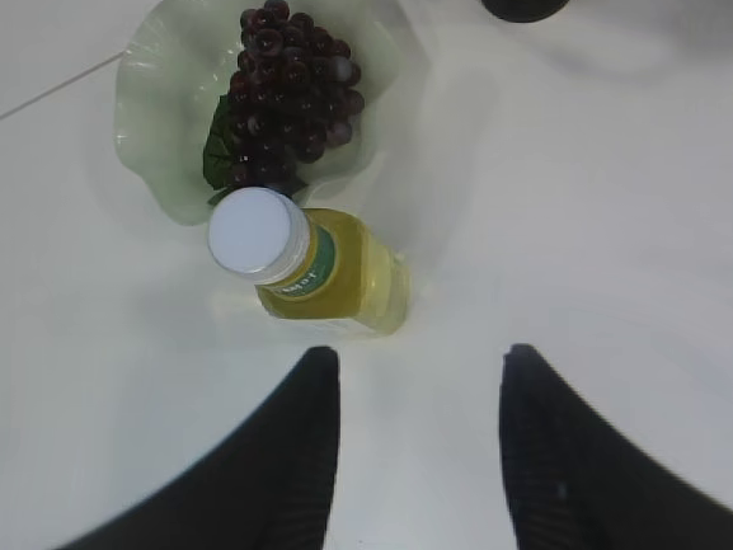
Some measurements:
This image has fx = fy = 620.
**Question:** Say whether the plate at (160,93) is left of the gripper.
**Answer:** yes

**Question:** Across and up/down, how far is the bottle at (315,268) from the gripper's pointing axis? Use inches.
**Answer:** left 1.8 in / down 2.1 in

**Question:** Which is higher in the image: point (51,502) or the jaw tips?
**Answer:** the jaw tips

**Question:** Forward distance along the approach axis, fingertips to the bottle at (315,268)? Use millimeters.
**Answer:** 167 mm

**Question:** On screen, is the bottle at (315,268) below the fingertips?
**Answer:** no

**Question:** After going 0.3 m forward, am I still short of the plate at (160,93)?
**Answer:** yes

